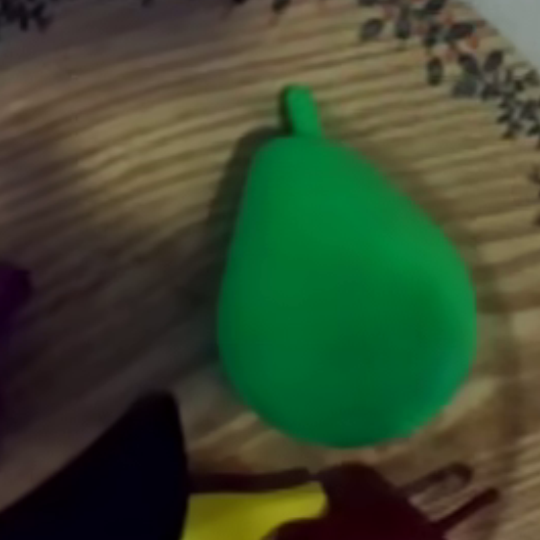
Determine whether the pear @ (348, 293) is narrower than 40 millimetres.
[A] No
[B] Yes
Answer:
A
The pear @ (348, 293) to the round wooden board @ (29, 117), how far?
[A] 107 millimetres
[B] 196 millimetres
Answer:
A
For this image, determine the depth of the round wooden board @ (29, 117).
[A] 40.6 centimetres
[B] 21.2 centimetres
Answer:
B
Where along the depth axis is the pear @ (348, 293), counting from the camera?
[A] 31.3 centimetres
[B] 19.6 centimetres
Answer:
B
